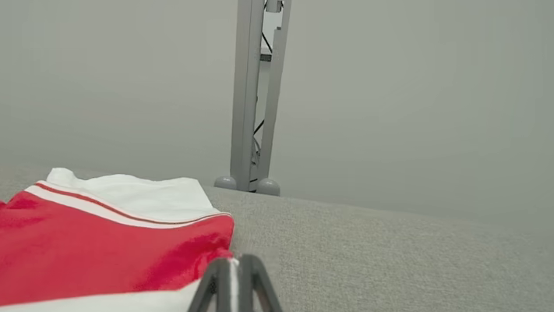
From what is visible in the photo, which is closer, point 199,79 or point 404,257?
point 404,257

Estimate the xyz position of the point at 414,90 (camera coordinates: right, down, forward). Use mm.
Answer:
(191, -89, 599)

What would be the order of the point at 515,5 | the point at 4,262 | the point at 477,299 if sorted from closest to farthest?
the point at 4,262, the point at 477,299, the point at 515,5

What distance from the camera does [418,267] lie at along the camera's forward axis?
279mm

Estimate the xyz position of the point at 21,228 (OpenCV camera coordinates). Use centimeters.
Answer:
(-17.4, 4.7, 23.8)

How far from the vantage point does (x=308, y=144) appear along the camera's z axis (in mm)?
637

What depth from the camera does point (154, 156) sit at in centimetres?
64.9

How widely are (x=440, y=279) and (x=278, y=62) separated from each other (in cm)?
41.0

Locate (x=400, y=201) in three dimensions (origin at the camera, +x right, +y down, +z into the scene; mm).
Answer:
(201, 76, 657)

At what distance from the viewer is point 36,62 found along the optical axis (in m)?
0.60

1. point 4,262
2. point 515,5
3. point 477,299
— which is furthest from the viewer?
point 515,5

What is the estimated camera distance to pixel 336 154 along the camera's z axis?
0.64 metres

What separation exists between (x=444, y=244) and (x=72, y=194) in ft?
0.99

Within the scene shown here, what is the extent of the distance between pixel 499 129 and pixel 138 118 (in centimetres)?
54.5

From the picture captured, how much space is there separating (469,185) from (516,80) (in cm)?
15.7

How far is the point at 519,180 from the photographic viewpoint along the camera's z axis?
633 mm

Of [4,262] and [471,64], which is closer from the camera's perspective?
[4,262]

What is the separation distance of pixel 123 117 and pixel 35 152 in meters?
0.19

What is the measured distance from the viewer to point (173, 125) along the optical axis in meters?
0.63

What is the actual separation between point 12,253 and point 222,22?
0.44m

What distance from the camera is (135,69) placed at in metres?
0.60

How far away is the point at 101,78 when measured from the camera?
60.6cm
